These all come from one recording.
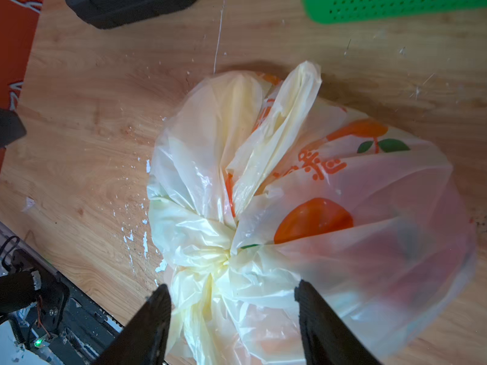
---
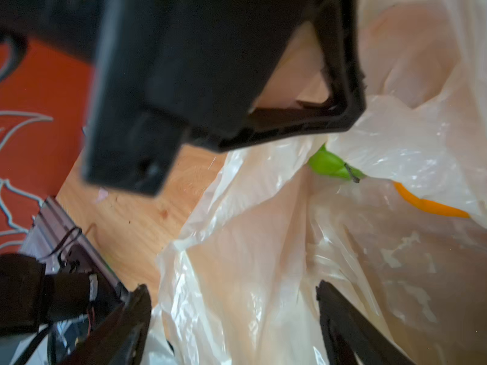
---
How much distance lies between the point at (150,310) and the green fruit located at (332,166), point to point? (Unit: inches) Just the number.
7.0
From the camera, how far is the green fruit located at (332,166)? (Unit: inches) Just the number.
7.8
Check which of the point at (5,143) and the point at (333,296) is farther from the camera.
point at (5,143)
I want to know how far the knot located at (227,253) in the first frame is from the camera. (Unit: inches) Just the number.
6.3
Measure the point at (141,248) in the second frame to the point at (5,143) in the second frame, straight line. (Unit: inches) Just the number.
15.4
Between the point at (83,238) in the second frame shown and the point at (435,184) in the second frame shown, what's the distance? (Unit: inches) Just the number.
19.5
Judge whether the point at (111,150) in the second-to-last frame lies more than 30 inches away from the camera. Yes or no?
no
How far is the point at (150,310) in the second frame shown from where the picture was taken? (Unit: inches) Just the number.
3.7
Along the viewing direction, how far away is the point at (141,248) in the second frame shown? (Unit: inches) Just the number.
12.4
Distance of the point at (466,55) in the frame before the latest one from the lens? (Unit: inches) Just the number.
7.6
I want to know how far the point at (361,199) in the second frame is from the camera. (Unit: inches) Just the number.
8.4
